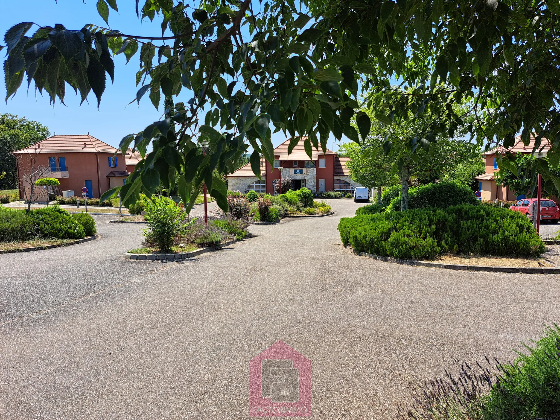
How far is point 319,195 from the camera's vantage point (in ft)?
162

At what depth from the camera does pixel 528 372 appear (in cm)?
247

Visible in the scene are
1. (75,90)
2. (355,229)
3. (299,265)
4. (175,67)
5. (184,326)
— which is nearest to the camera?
(75,90)

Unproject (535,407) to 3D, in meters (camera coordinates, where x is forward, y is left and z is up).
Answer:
(2.23, -1.61, -1.25)

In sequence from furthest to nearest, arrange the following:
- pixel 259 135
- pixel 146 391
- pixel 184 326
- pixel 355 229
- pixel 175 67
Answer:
pixel 355 229
pixel 184 326
pixel 146 391
pixel 175 67
pixel 259 135

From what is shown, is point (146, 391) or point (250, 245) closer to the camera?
point (146, 391)

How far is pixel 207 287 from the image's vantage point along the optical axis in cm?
704

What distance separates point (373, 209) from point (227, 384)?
18990 millimetres

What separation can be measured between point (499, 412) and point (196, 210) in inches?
1153

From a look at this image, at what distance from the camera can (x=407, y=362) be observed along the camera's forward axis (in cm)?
382

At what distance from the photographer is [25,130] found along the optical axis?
57.7 m

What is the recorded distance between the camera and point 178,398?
10.6ft

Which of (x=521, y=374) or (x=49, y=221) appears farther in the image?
(x=49, y=221)

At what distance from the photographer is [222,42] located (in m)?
2.09

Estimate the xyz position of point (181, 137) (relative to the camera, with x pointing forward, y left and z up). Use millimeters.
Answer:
(1357, 379, 280)

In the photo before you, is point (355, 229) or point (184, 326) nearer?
point (184, 326)

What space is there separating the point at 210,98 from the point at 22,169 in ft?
151

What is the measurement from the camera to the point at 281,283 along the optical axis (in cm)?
728

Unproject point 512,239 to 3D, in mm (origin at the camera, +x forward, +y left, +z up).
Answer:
(9555, -6295, -790)

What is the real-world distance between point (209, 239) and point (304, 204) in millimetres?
19791

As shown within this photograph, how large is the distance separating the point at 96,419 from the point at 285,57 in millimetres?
3197

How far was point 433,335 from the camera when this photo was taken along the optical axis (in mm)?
4535

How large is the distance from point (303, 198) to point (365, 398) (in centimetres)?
2878
